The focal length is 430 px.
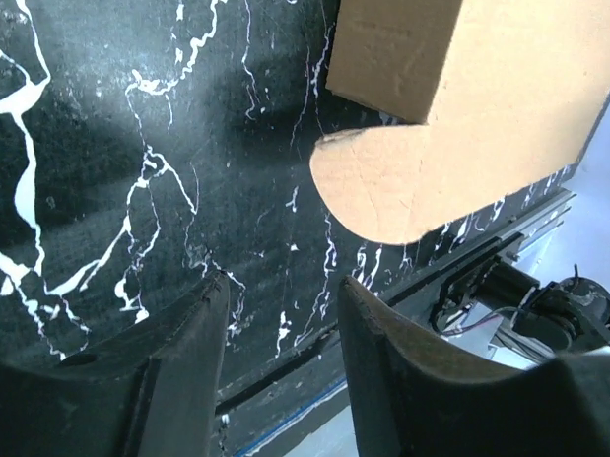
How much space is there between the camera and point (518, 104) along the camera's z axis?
0.234 meters

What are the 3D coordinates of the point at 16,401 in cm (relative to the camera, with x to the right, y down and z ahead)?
(-2.5, 1.5, 3.6)

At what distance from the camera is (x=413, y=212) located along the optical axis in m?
0.197

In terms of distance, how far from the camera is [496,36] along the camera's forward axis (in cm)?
18.6

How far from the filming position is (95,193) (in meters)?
0.158

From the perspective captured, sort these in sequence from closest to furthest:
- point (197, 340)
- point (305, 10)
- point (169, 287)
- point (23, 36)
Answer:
point (197, 340)
point (23, 36)
point (305, 10)
point (169, 287)

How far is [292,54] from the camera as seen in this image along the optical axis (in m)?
0.191

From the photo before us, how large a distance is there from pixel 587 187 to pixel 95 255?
764 mm

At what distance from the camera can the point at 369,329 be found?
9.2 cm

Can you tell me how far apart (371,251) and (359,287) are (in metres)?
0.208

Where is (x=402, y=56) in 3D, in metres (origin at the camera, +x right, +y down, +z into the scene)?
(0.040, -0.071, 0.178)

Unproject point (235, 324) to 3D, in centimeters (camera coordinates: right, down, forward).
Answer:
(-4.3, 5.8, 25.8)

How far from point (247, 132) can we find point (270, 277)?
0.098 m

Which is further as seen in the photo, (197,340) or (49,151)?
(49,151)

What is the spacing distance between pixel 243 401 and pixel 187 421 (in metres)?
0.245

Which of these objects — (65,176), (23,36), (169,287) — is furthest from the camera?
(169,287)

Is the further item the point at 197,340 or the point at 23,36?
the point at 23,36

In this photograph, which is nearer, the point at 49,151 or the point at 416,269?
the point at 49,151

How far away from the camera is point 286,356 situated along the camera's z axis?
0.320m

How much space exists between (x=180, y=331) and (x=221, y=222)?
12.4 centimetres

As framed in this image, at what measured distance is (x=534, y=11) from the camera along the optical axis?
19.8 centimetres

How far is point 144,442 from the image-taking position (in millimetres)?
59

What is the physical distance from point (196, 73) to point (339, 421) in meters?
0.417
